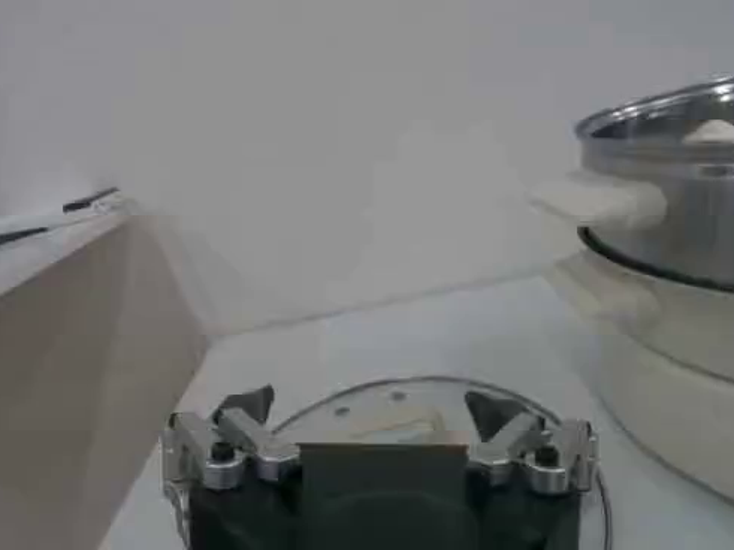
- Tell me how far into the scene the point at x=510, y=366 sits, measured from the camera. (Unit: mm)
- 486 mm.
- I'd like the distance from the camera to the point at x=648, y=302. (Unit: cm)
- 29.4 cm.
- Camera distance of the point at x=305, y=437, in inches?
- 17.5 in.
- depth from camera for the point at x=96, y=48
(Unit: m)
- 0.567 m.
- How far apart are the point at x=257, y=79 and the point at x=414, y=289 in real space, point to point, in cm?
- 33.3 cm.
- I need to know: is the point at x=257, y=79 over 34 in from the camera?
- No.
